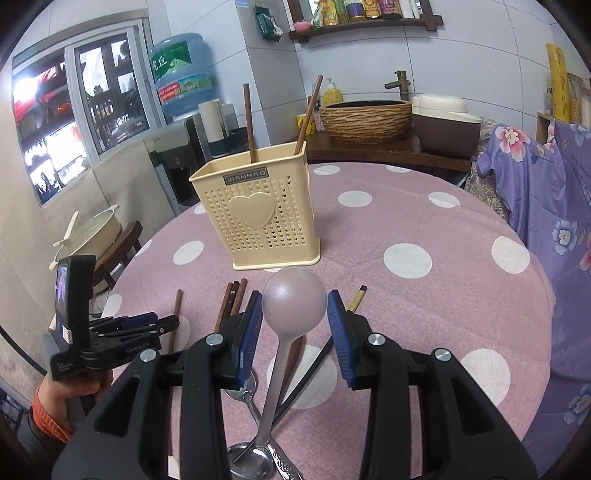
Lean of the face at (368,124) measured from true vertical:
11 deg
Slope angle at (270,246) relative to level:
87 deg
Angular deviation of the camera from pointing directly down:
54 deg
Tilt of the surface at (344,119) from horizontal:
83 deg
